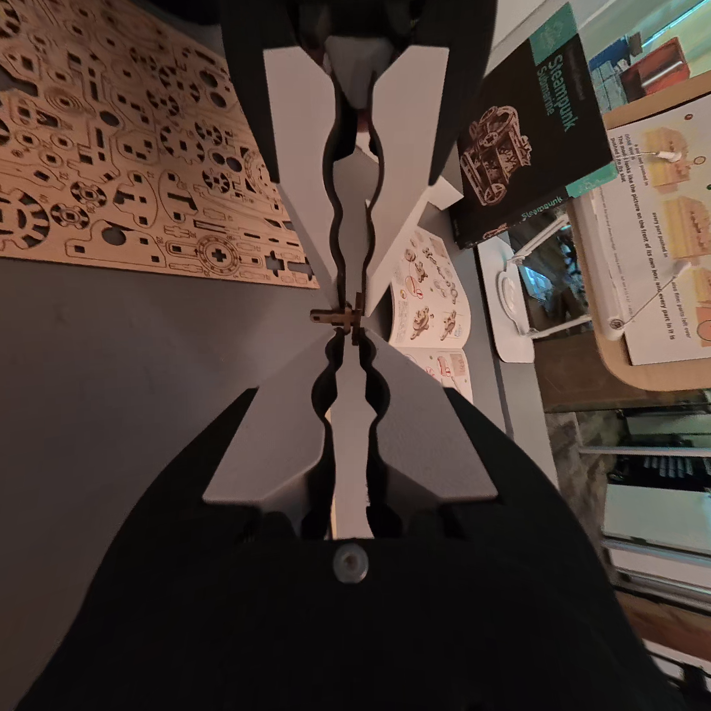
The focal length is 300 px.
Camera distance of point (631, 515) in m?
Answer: 3.29
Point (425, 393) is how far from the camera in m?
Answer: 0.09
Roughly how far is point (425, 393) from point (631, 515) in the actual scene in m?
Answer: 4.74
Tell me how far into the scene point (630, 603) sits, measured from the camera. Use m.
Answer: 2.04
